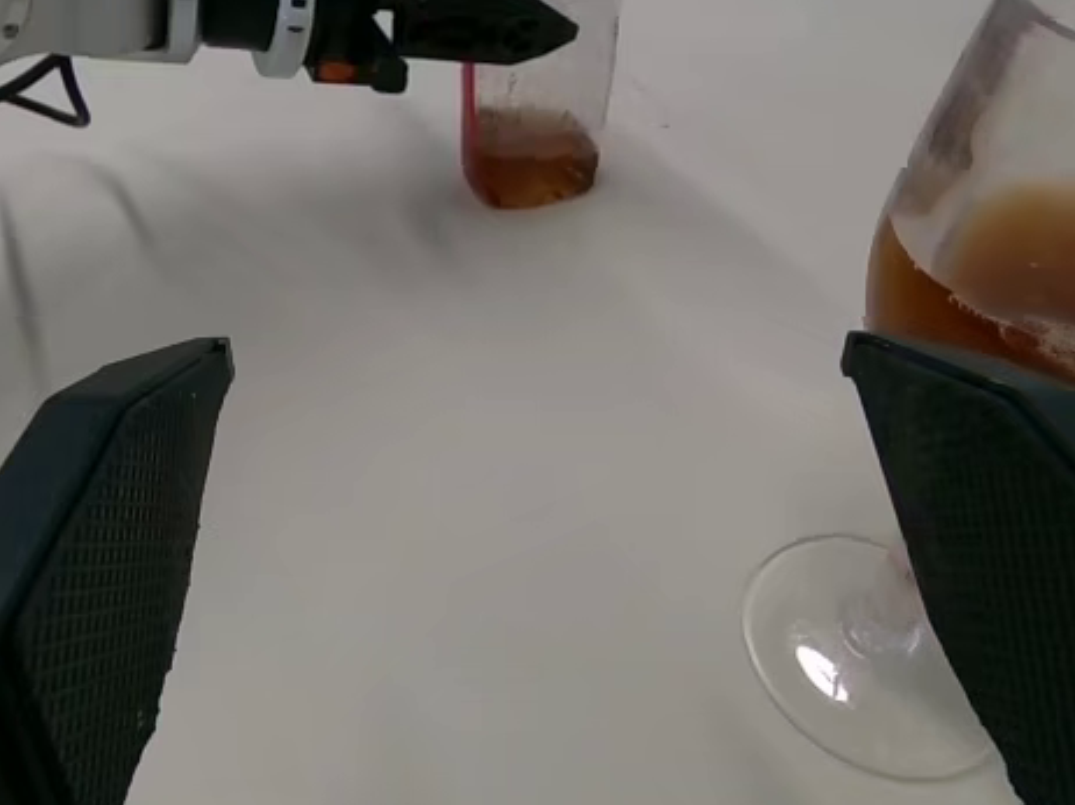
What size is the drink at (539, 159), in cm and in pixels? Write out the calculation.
Actual span: about 5.6 cm
Opposite edges: (464, 159), (596, 159)
Span in the image = 596 - 464 = 132 px
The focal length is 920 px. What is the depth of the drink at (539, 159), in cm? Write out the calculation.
Distance from the camera = focal length * actual span / span in the image = 920 * 5.6 / 132 = 39.0 cm
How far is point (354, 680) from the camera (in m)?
0.22
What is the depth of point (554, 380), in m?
0.31
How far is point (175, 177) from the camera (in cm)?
39.9
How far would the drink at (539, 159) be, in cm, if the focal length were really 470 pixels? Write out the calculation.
Distance from the camera = focal length * actual span / span in the image = 470 * 5.6 / 132 = 19.9 cm
